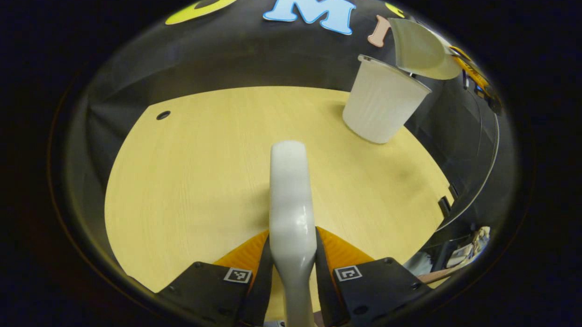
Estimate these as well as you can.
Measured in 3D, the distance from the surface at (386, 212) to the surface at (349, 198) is 10 cm.
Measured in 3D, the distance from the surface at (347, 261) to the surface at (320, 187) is 21 cm.
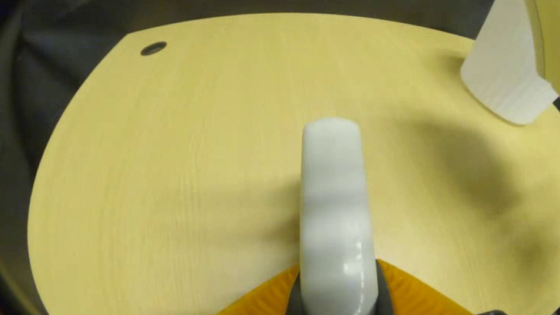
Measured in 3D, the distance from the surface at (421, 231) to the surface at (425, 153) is 12 cm.
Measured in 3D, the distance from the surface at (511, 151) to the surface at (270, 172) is 38 cm.
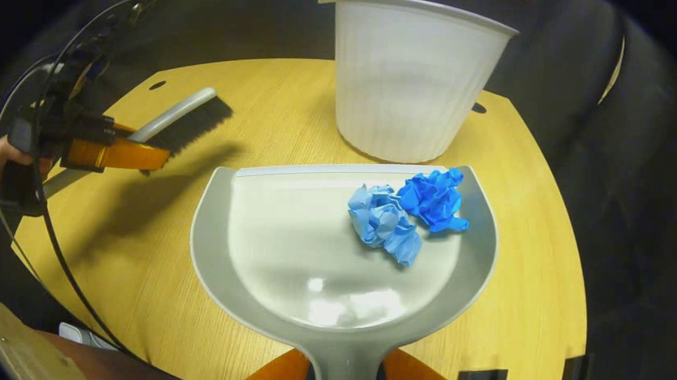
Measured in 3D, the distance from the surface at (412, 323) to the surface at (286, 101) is 37 cm.
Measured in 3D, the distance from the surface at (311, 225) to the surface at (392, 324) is 10 cm.
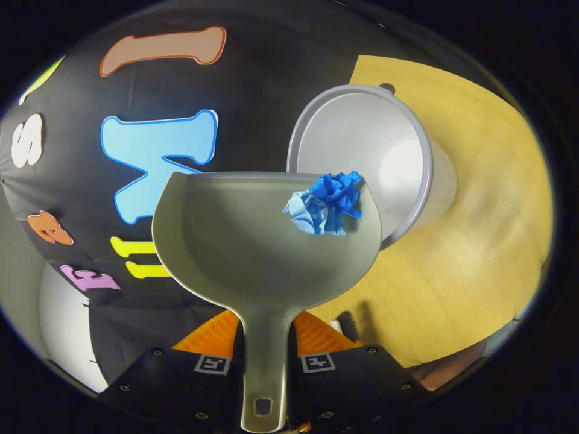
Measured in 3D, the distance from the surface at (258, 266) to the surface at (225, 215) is 5 cm.
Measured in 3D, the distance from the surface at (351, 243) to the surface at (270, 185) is 9 cm.
